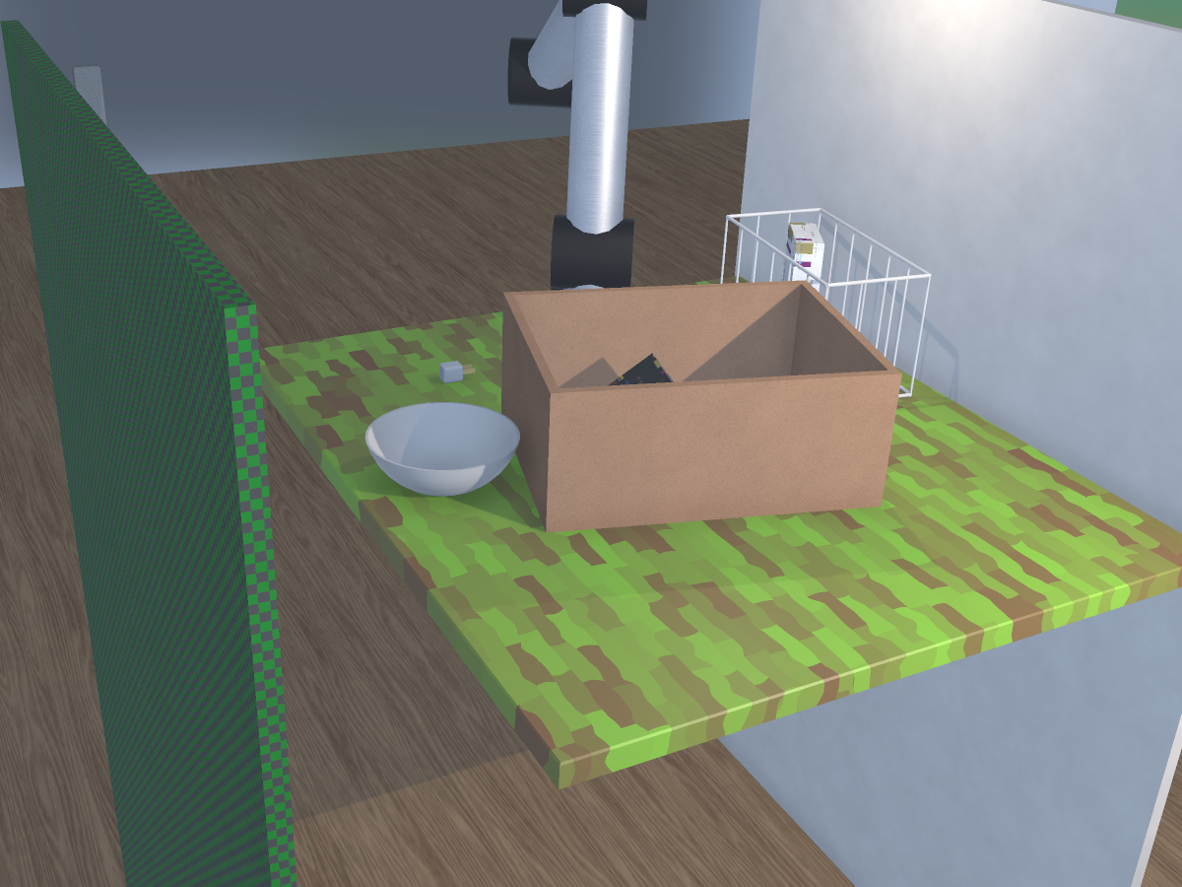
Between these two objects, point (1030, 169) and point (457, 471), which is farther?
point (1030, 169)

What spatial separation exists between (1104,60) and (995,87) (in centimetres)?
17.4

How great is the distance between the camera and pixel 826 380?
1.524 m

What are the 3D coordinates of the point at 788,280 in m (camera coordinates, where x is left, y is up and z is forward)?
(-0.266, 0.219, 1.860)

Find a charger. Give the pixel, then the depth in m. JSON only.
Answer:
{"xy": [453, 372], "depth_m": 1.867}

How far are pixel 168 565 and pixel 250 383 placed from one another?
0.415m

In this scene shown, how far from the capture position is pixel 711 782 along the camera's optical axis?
2.547m

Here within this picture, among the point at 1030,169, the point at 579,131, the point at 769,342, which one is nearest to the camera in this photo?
the point at 1030,169

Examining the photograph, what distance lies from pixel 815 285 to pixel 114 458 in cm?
100.9

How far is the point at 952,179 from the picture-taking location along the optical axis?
1820mm

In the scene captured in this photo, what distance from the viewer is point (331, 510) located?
3.374m

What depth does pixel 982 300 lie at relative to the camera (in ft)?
5.938

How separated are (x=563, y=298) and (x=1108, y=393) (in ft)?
2.189

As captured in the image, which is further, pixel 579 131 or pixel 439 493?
pixel 579 131

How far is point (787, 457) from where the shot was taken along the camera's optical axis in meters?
1.559

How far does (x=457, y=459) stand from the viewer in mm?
1666

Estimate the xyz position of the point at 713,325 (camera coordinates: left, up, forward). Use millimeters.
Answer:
(-159, 152, 1789)

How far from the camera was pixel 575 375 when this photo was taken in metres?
1.777
